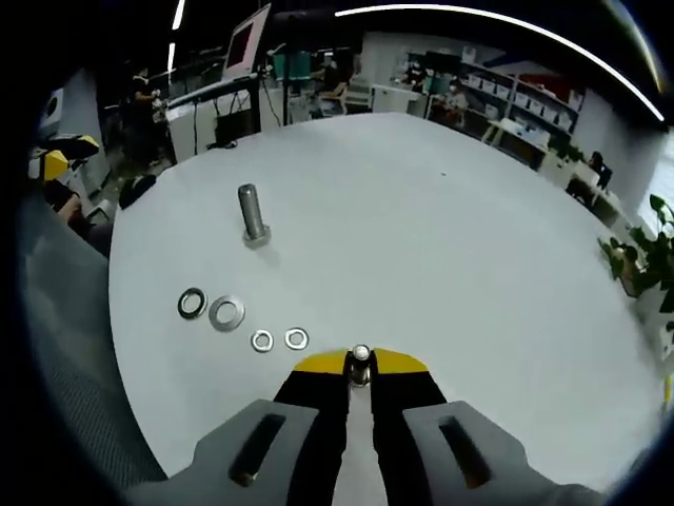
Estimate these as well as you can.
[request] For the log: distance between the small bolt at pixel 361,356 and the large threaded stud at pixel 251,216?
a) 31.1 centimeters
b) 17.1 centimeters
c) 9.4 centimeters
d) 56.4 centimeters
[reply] b)
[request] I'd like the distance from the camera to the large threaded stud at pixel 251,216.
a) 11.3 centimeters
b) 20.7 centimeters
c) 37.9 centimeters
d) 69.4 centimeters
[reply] b)
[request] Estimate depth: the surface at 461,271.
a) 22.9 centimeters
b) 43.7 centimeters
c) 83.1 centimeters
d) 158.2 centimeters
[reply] a)
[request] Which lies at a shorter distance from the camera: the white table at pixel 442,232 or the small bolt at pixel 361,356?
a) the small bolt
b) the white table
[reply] a)
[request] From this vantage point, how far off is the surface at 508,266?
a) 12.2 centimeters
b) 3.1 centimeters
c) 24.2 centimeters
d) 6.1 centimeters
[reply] c)
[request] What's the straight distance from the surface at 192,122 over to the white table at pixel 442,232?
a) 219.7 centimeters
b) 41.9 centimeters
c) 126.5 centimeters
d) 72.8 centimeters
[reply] a)
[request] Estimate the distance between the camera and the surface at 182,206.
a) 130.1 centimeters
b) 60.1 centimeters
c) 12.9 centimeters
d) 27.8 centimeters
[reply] d)
